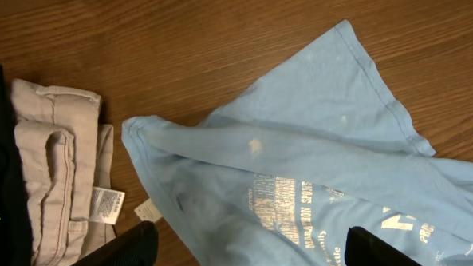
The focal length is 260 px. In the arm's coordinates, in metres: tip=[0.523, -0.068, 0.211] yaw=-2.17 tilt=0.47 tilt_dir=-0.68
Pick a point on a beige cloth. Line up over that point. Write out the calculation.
Beige cloth: at (57, 110)
Going straight down, the gripper lands at: (245, 174)
Gap right in the picture ≈ -0.187 m
Gap up in the picture ≈ 0.066 m
Picture right, in the arm's axes = (cos(yaw), sin(yaw)) = (cos(-2.17), sin(-2.17)) = (-0.564, -0.826)
Picture up, in the arm's axes = (-sin(yaw), cos(yaw)) = (0.826, -0.564)
Move = gap right × picture right + gap up × picture up = -0.187 × (-0.564, -0.826) + 0.066 × (0.826, -0.564) = (0.160, 0.117) m
Goal = tip + move = (0.523, -0.068) + (0.160, 0.117) = (0.683, 0.049) m
Length of the move = √(0.160² + 0.117²) = 0.198 m
Lined up already (within 0.02 m)? 0.198 ≥ 0.02, so no
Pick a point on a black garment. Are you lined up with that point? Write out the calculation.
Black garment: at (14, 226)
Going straight down, the gripper lands at: (245, 174)
Gap right in the picture ≈ -0.204 m
Gap up in the picture ≈ -0.040 m
Picture right, in the arm's axes = (cos(yaw), sin(yaw)) = (cos(-2.17), sin(-2.17)) = (-0.564, -0.826)
Picture up, in the arm's axes = (-sin(yaw), cos(yaw)) = (0.826, -0.564)
Move = gap right × picture right + gap up × picture up = -0.204 × (-0.564, -0.826) + (-0.040) × (0.826, -0.564) = (0.082, 0.191) m
Goal = tip + move = (0.523, -0.068) + (0.082, 0.191) = (0.605, 0.123) m
Length of the move = √(0.082² + 0.191²) = 0.208 m
Lined up (within 0.02 m)? 0.208 ≥ 0.02, so no
